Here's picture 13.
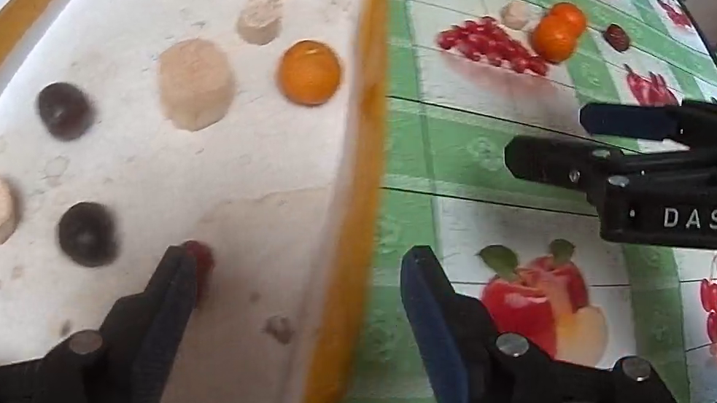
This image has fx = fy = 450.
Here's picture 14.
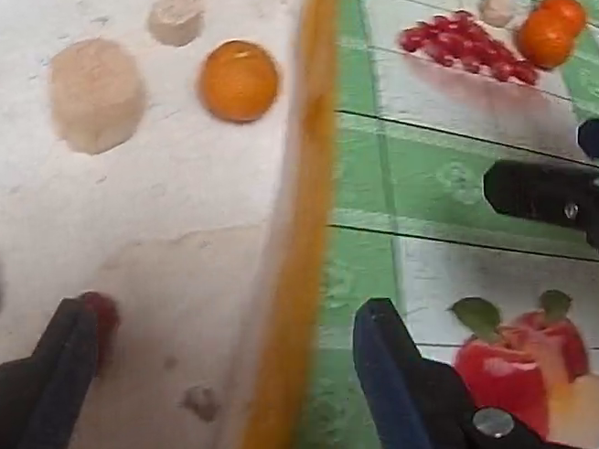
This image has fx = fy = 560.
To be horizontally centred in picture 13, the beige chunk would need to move right.
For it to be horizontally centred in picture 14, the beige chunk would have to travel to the right.
